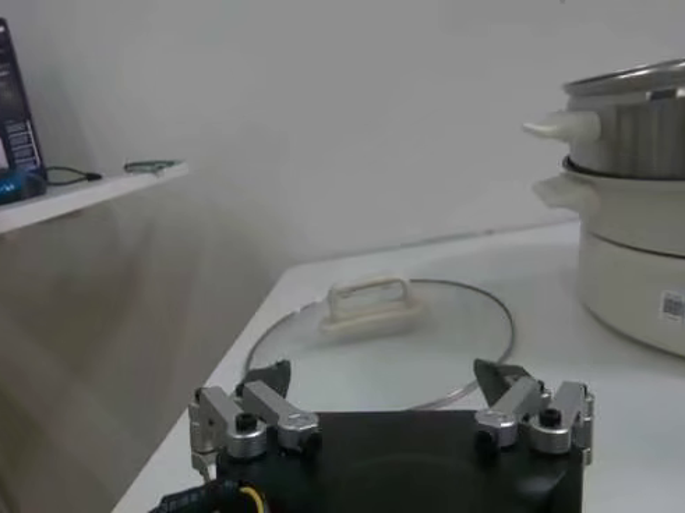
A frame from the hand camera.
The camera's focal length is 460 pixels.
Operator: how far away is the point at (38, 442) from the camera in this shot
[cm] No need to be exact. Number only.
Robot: 107
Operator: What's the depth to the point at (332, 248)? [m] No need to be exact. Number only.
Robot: 0.81
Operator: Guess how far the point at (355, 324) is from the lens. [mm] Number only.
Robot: 490
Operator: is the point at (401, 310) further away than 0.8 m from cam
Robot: no
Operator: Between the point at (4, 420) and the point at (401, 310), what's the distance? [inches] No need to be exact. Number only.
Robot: 42
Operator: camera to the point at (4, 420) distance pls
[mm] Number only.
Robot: 1061
